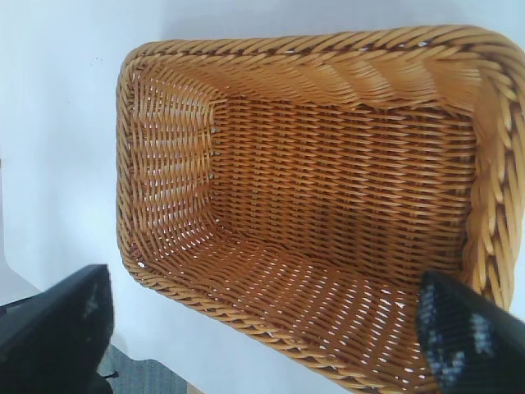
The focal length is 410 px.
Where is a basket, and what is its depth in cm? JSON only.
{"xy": [301, 172], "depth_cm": 32.4}
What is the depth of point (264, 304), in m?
0.29
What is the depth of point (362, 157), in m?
0.29
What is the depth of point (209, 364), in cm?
45.6
